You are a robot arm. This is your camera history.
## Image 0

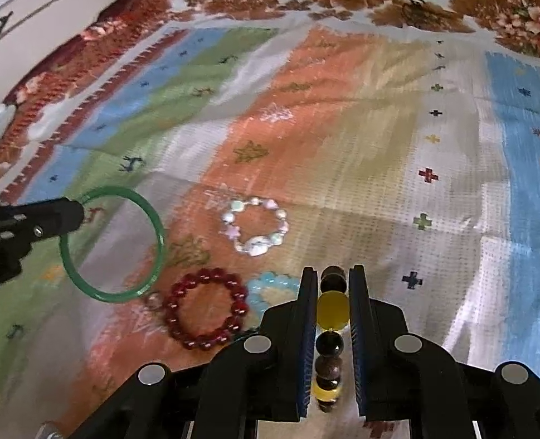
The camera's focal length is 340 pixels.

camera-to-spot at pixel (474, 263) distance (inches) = 9.4
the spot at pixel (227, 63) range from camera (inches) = 20.5
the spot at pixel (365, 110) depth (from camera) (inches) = 15.3
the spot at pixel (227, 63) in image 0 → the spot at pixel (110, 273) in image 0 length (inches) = 15.0
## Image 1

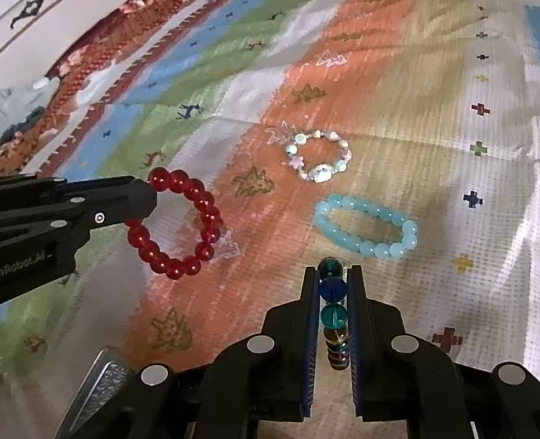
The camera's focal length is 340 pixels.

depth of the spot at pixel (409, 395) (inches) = 2.5
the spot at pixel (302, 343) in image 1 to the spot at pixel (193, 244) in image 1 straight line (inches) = 8.8
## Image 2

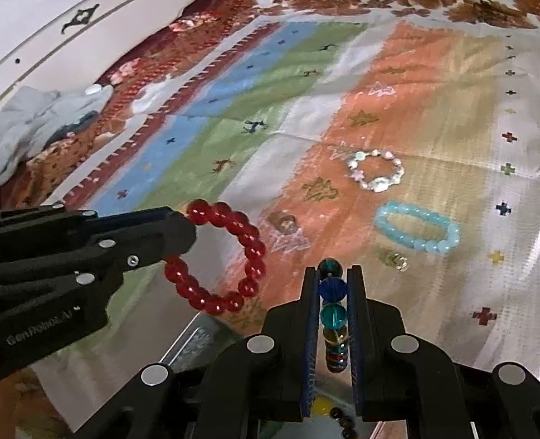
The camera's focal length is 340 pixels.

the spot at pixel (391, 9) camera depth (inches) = 25.9
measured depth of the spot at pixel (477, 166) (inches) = 12.4
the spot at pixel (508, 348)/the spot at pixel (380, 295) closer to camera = spot at pixel (508, 348)
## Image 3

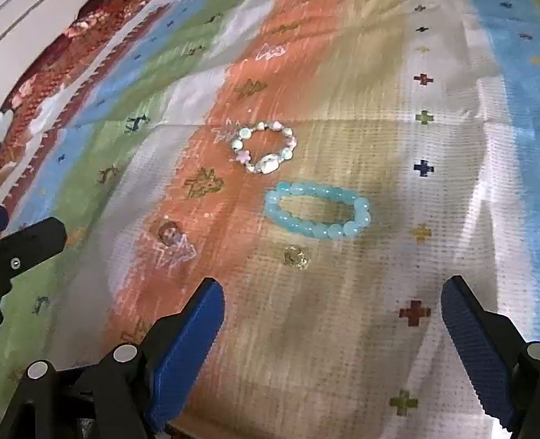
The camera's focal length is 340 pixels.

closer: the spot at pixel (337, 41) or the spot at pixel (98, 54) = spot at pixel (337, 41)
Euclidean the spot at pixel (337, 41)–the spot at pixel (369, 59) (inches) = 2.5
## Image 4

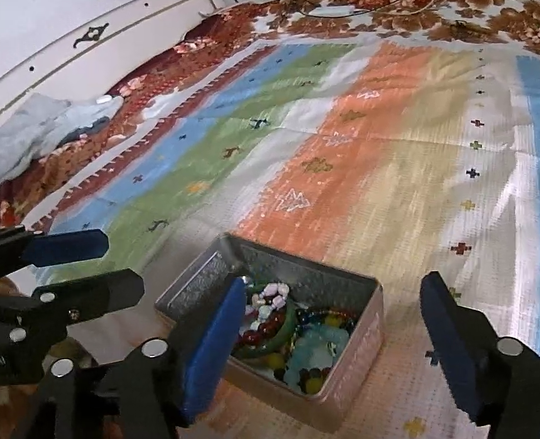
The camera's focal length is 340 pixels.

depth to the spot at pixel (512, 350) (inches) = 2.5
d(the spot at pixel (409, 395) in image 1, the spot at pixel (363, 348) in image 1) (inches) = 0.7
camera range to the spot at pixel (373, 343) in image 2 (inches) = 3.0
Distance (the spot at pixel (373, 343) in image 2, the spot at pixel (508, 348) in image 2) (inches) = 8.0
